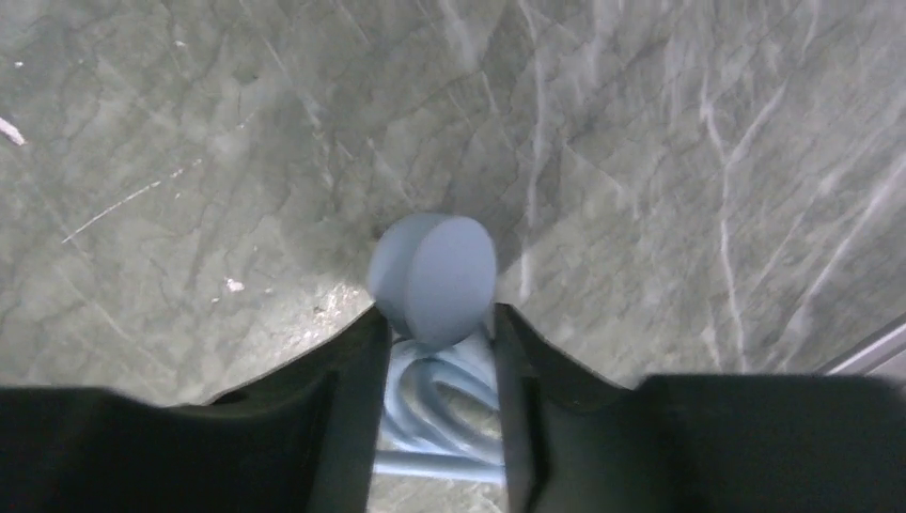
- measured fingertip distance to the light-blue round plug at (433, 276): 0.024m
